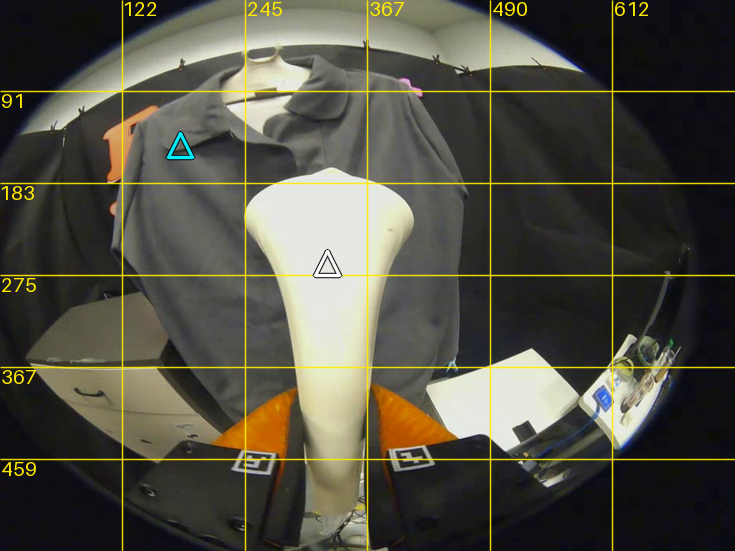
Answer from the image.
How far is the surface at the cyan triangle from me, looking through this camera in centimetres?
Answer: 19.0
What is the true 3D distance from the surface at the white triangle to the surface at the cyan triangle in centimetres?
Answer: 28.1
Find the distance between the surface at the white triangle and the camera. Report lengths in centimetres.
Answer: 11.2
